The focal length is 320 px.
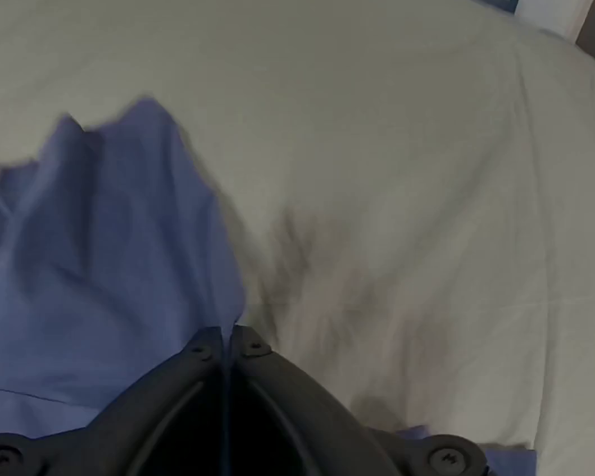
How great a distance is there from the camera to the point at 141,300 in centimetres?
13.5

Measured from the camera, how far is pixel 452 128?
233 mm

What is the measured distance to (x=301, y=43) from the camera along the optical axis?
0.874ft

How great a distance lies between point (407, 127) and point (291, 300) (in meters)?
0.157

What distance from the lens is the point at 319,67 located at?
24.8 cm

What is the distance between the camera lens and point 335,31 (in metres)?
0.289

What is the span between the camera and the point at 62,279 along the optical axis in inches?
5.07

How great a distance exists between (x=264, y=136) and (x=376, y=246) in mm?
98

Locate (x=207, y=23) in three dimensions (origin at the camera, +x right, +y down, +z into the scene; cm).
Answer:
(-8.5, -22.4, 27.1)

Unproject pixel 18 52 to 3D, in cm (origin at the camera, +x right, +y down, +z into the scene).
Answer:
(-31.3, -21.1, 22.2)

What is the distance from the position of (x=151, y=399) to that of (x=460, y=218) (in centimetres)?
19.4

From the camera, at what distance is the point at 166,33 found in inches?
9.96

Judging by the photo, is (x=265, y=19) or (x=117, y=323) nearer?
(x=117, y=323)

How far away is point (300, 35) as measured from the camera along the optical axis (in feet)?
0.900

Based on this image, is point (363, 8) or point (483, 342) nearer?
point (483, 342)

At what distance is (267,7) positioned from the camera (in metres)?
0.305

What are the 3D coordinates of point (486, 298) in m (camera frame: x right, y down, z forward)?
(0.112, 0.038, 0.169)

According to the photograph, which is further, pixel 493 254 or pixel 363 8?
pixel 363 8

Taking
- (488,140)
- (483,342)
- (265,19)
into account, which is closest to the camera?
(483,342)

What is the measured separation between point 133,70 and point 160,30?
7.9 centimetres

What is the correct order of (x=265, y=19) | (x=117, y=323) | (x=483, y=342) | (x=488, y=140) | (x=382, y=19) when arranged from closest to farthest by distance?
(x=117, y=323) < (x=483, y=342) < (x=488, y=140) < (x=265, y=19) < (x=382, y=19)

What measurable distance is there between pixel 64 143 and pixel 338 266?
0.577 feet

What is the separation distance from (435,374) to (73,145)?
0.239 metres
